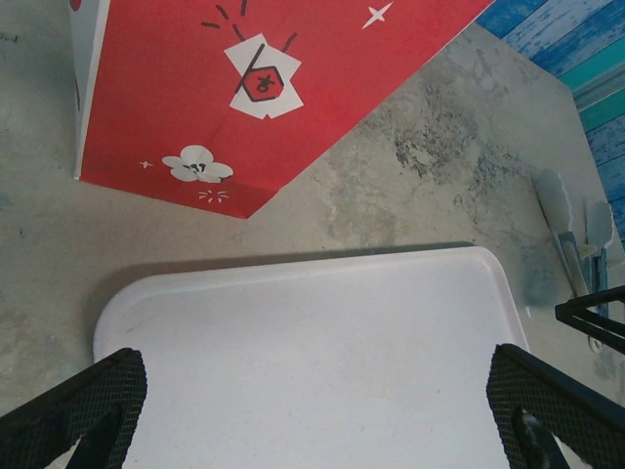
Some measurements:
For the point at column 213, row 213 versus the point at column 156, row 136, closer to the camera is the point at column 156, row 136.
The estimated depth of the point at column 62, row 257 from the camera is 20.6 centimetres.
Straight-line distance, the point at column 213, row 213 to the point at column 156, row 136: 8.5 centimetres.
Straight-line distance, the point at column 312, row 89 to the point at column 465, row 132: 37.9 centimetres.
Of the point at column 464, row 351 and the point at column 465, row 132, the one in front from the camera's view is the point at column 464, row 351.
